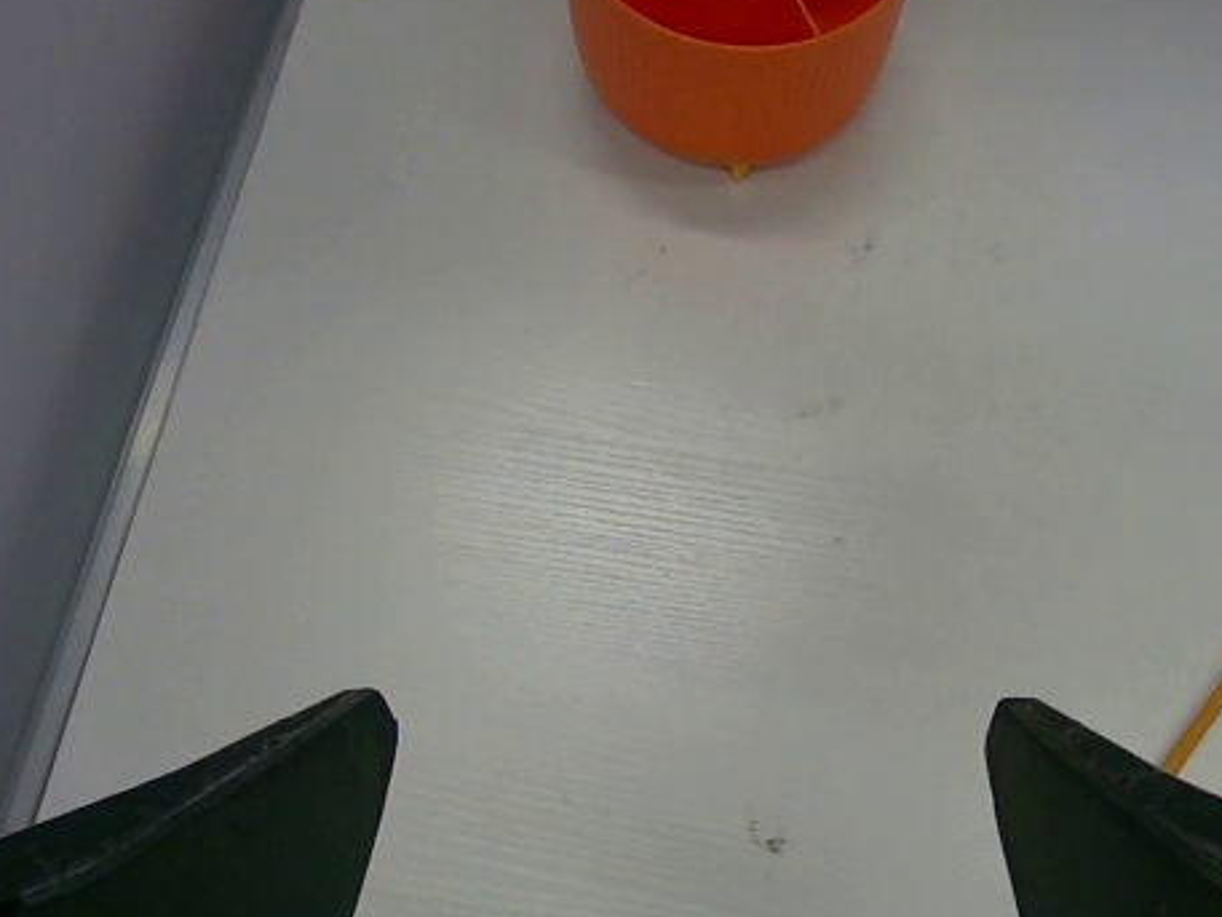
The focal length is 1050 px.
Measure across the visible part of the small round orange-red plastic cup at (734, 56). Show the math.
True span ≈ 12.4 cm
Opposite edges: (584, 56), (883, 56)
Span in pixels = 883 - 584 = 299 px
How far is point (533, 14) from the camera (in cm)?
50.2
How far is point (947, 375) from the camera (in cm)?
47.0
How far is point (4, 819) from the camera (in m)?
0.412
